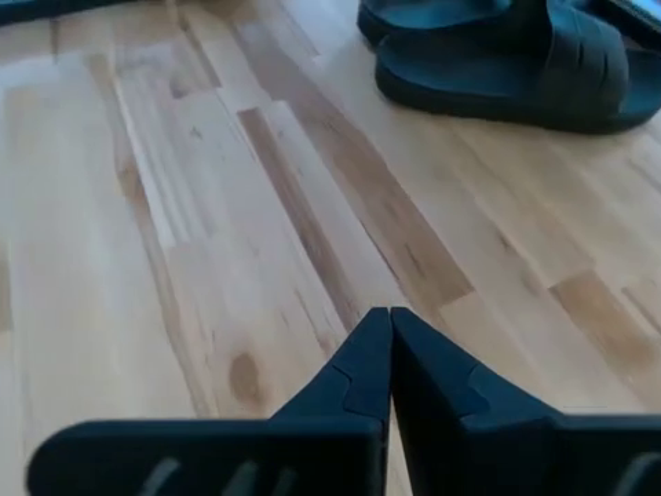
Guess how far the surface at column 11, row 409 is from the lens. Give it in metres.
0.246 metres
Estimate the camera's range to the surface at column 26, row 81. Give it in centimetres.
40.9 centimetres
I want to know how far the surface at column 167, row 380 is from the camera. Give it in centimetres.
25.5 centimetres
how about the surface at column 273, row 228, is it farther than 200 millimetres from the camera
yes
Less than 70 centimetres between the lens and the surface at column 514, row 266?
yes
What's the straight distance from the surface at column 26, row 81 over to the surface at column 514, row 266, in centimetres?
44.0 centimetres
